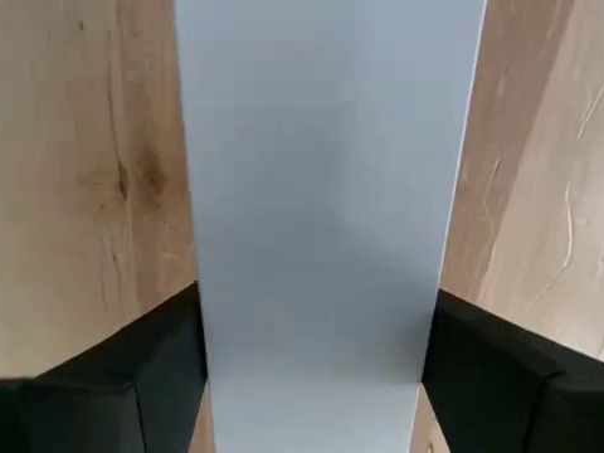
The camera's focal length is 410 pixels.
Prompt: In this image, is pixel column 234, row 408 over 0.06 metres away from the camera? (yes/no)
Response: Yes.

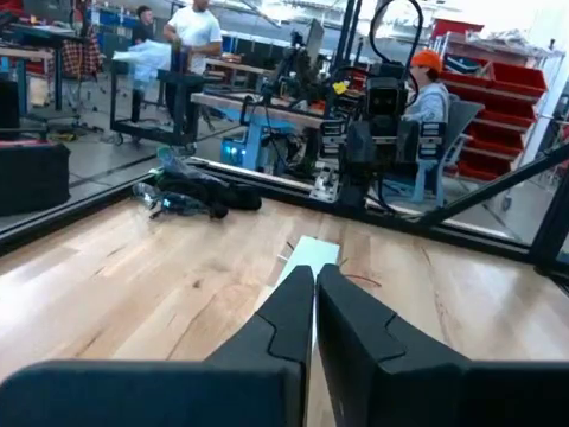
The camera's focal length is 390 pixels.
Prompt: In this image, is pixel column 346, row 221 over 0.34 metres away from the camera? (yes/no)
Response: Yes.

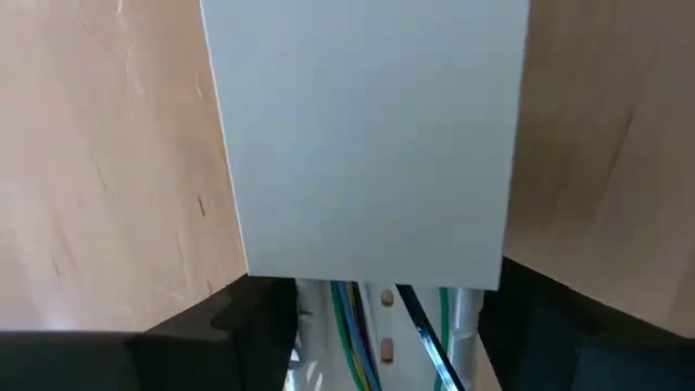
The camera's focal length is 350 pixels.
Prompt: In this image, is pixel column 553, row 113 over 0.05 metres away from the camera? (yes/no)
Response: Yes.

